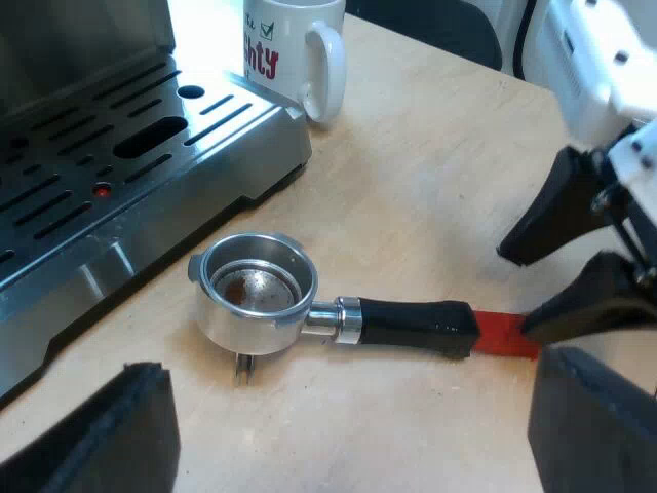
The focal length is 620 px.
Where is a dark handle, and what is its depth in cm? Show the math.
Location: (443, 328)
Opposite edges: (363, 327), (479, 330)
Span in pixels = sqrt((479 - 363)^2 + (330 - 327)^2) = 116 px
Real span: about 6.7 cm
Depth = focal length * real span / span in pixels = 620 * 6.7 / 116 = 35.8 cm
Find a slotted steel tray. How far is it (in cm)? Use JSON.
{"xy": [136, 154], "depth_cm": 39.3}
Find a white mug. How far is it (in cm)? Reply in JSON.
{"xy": [295, 57], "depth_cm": 49.2}
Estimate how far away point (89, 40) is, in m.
0.417
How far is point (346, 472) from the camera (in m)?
0.309
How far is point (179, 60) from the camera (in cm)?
46.4
